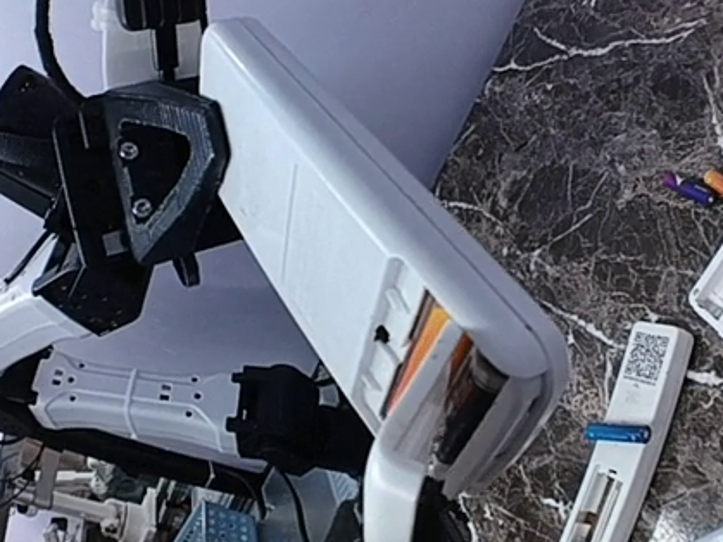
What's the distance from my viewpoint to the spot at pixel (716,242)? In this image, the depth of the spot at pixel (716,242) is roughly 30.6cm.
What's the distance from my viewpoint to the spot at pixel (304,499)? In this image, the depth of the spot at pixel (304,499) is roughly 67.6cm.
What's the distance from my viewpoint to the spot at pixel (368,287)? In this image, the depth of the spot at pixel (368,287) is roughly 11.2cm.
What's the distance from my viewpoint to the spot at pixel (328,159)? In this image, the depth of the spot at pixel (328,159) is roughly 11.6cm.
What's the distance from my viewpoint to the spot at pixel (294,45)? In this image, the depth of the spot at pixel (294,45) is roughly 61.2cm.
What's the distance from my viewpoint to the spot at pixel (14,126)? In this image, the depth of the spot at pixel (14,126) is roughly 25.0cm.
